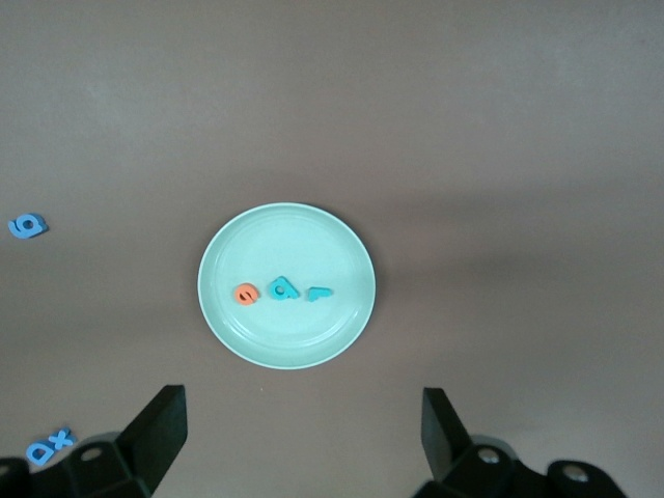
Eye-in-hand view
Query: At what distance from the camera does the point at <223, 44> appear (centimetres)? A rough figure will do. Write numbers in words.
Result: Forty-one centimetres.
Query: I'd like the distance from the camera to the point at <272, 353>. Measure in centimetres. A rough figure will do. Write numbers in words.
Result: Forty-eight centimetres.
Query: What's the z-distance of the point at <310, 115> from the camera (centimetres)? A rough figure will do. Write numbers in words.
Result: Forty-three centimetres.
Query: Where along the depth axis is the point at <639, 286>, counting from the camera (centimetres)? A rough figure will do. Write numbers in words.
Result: Fifty centimetres.
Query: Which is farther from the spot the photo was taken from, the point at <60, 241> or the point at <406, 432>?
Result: The point at <406, 432>.
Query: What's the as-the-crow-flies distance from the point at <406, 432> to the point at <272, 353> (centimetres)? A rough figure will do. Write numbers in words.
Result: Twenty-two centimetres.
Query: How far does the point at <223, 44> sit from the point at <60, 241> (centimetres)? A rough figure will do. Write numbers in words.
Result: Twenty-eight centimetres.
